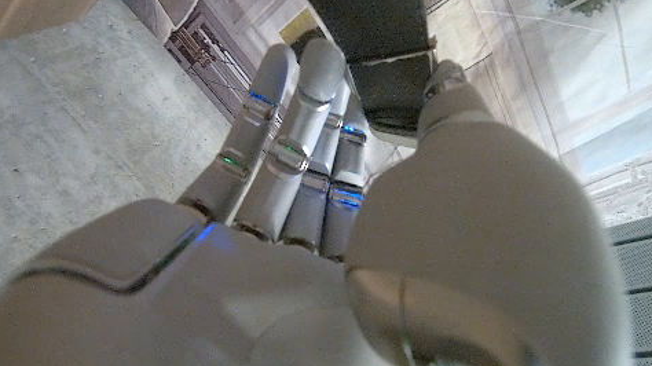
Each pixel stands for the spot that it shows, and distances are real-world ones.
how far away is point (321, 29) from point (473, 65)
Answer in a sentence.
Taking depth into account, point (473, 65) and point (321, 29) are 262 millimetres apart.
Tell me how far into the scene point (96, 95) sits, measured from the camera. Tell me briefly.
Point (96, 95) is at a depth of 541 millimetres.
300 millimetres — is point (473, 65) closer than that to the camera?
No
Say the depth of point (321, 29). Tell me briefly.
The distance from the camera to point (321, 29) is 538 millimetres.
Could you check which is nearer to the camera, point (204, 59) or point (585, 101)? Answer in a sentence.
Weighing point (204, 59) against point (585, 101) for camera distance, the nearer is point (585, 101).
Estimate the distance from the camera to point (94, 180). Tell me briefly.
The z-distance from the camera to point (94, 180) is 494 millimetres.
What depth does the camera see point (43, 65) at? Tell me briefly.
Point (43, 65) is at a depth of 478 millimetres.
